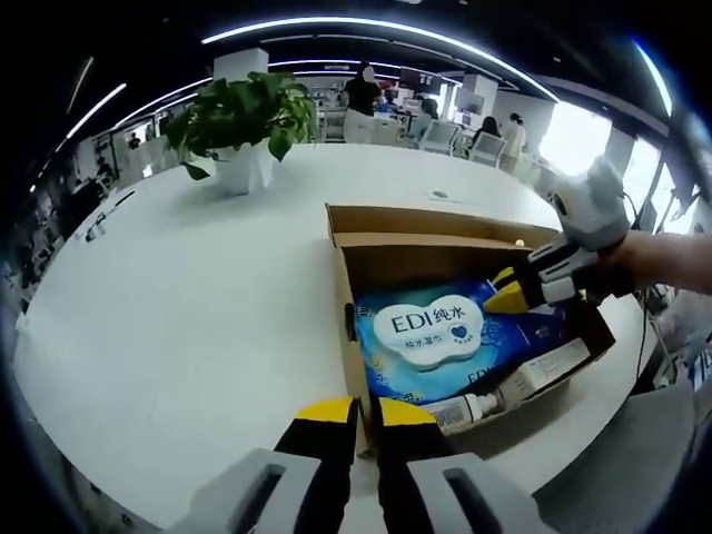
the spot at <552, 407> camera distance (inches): 7.2
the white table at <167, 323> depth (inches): 8.4
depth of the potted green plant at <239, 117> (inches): 11.5
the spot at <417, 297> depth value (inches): 9.3
